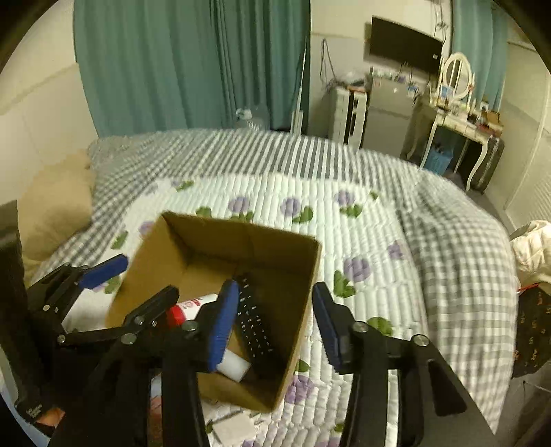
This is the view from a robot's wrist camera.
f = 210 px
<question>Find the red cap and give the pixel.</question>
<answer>175,316</answer>
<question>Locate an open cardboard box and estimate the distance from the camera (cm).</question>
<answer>240,226, 24.7 centimeters</answer>
